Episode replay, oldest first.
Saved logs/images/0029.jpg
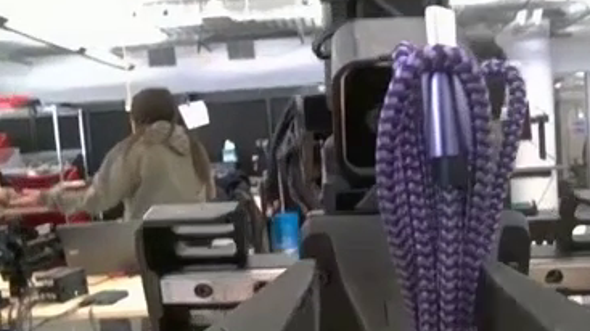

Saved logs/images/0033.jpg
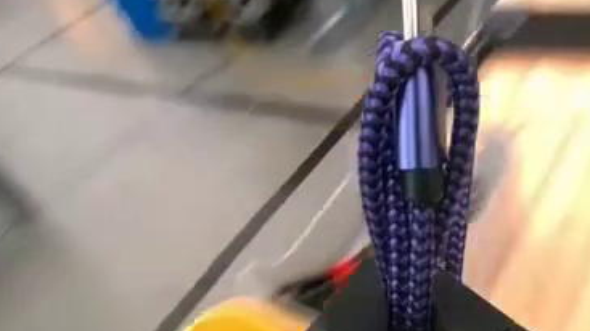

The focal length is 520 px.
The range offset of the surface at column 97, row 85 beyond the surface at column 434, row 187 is 3.42 m.
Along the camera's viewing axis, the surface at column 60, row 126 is 3.22 m out.
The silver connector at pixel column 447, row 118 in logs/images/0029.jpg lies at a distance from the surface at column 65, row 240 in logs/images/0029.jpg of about 2.39 m.
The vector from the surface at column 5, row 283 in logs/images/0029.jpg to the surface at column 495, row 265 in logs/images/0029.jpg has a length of 2.27 m.
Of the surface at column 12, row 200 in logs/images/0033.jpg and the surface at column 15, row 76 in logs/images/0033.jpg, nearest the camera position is the surface at column 12, row 200 in logs/images/0033.jpg.
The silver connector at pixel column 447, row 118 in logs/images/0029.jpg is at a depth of 0.10 m.
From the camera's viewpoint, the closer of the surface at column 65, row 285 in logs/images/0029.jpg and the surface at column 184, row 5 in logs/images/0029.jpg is the surface at column 65, row 285 in logs/images/0029.jpg.
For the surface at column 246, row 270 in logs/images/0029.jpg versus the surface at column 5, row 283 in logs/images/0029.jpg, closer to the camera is the surface at column 246, row 270 in logs/images/0029.jpg.
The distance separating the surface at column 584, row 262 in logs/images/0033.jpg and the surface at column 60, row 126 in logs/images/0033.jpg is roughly 3.28 m.
